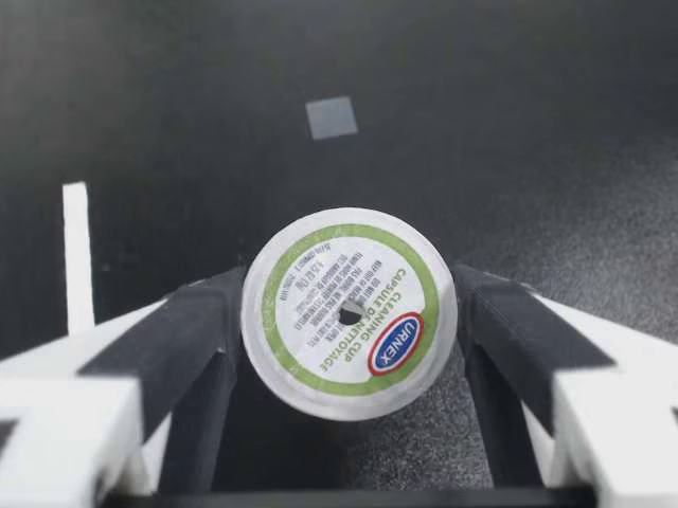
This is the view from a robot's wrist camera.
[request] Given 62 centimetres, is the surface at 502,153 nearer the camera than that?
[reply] yes
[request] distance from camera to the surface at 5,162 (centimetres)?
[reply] Somewhere near 26.0 centimetres.
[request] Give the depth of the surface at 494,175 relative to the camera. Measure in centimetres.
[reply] The depth is 25.9 centimetres.
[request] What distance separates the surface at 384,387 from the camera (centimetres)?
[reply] It's 12.1 centimetres away.
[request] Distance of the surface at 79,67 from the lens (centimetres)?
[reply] About 27.7 centimetres from the camera.
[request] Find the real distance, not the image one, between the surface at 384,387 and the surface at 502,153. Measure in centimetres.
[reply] 16.3 centimetres
